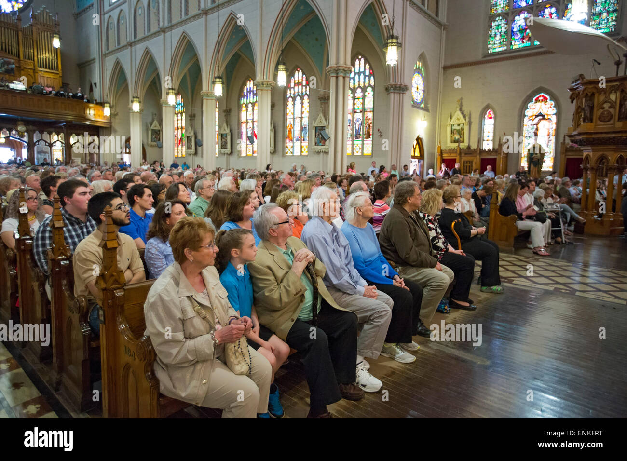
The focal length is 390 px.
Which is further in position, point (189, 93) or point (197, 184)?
point (189, 93)

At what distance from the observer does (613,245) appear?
8.32 metres

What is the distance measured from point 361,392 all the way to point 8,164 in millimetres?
18983

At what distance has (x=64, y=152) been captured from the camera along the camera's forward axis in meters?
22.0

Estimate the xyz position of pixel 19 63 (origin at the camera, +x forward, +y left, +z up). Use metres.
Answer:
(22.53, 17.23, 9.78)

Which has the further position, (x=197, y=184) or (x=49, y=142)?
(x=49, y=142)

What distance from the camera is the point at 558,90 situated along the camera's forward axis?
605 inches

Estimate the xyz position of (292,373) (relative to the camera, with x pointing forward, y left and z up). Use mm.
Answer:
(3113, 173, -1156)

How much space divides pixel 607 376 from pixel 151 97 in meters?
27.9

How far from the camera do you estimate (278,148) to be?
19.6 meters

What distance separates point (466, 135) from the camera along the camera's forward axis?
57.8ft

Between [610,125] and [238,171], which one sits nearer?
[610,125]

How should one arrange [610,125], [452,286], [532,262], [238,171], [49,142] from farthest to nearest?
[49,142] → [238,171] → [610,125] → [532,262] → [452,286]

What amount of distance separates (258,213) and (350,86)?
16041 mm

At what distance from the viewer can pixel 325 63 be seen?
17.5 m

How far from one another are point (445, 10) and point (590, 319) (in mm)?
17883

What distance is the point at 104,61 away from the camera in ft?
78.9

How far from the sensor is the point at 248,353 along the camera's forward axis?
218cm

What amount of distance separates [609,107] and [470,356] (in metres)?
8.54

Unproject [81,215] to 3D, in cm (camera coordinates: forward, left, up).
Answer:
(313, 189, 12)

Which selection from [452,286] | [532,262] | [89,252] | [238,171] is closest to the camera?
[89,252]

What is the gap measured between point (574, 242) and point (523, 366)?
6787mm

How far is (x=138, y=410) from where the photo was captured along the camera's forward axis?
2027 millimetres
